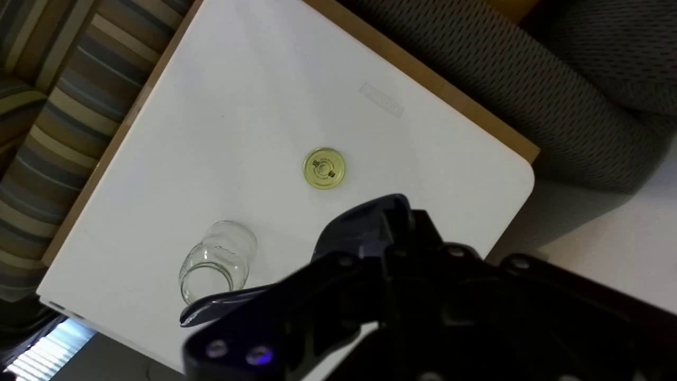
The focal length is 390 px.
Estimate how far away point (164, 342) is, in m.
0.65
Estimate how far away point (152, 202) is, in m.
0.61
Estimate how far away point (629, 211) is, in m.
0.76
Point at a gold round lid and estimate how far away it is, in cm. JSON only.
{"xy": [323, 164], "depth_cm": 61.8}
